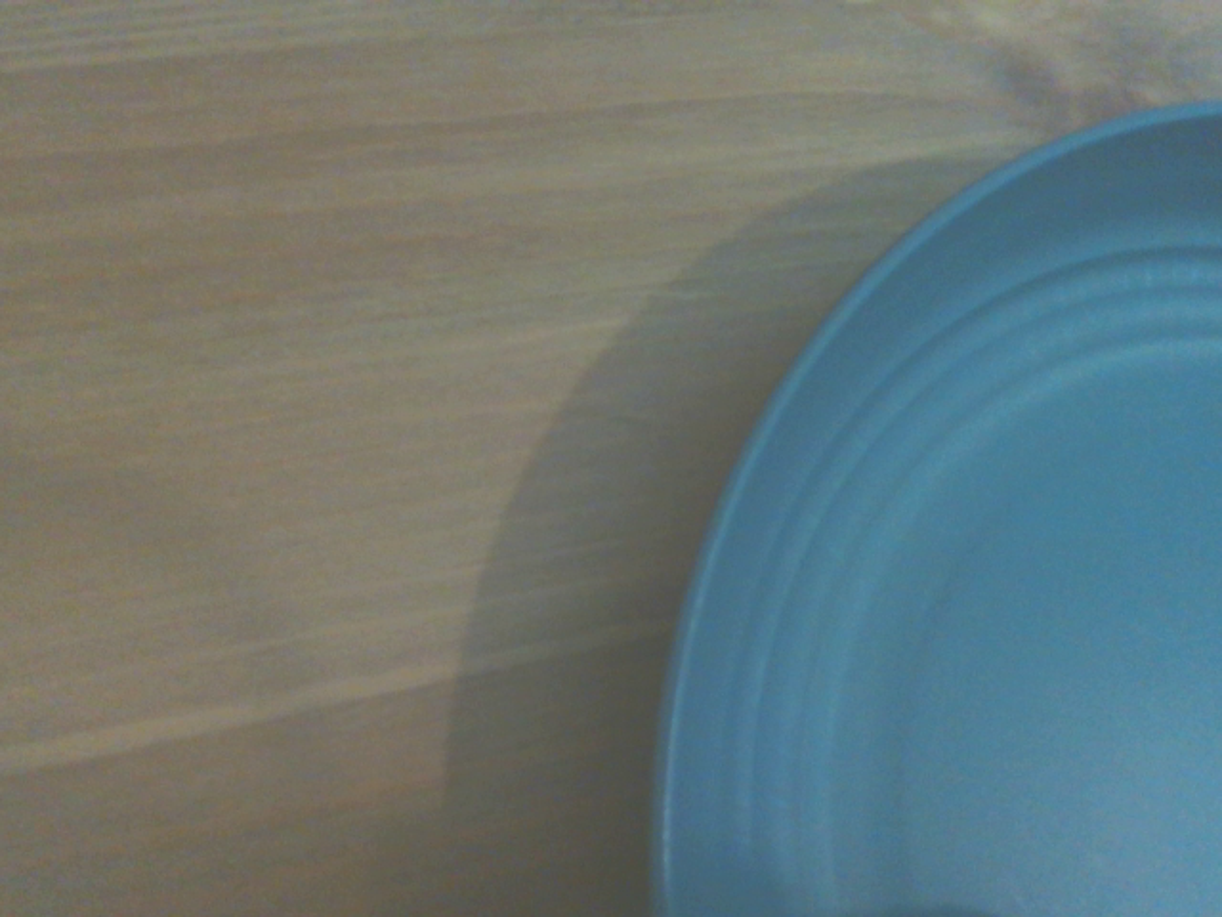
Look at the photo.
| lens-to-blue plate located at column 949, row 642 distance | 6.3 in. |
